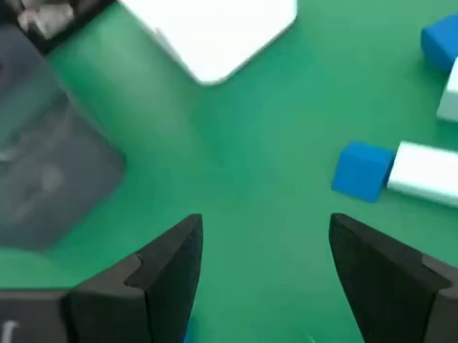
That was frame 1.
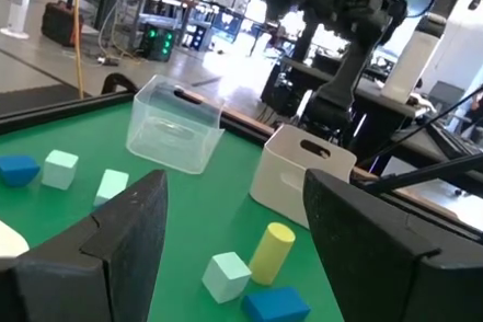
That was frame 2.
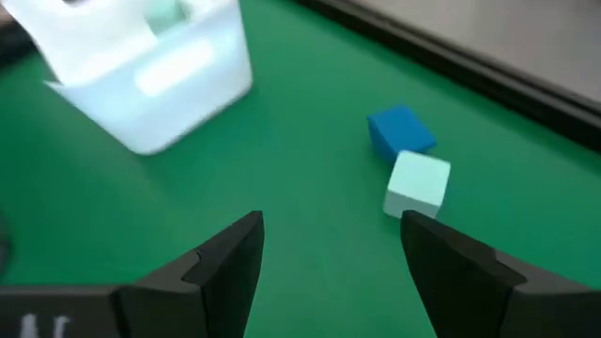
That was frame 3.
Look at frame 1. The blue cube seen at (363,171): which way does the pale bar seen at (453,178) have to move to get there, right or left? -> Left.
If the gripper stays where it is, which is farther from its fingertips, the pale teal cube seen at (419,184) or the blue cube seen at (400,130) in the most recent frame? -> The blue cube.
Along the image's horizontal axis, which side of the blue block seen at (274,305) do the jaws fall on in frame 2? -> Left.
